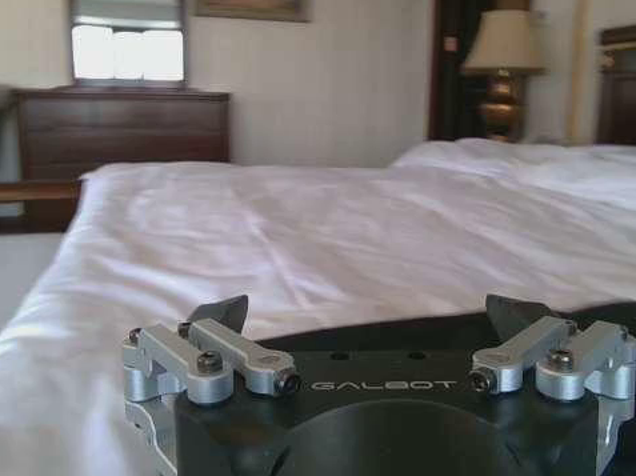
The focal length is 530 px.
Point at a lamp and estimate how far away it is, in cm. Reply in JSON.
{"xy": [504, 52], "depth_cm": 265.0}
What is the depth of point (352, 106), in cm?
390.0
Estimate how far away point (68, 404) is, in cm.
37.1
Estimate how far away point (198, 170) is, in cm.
150.5
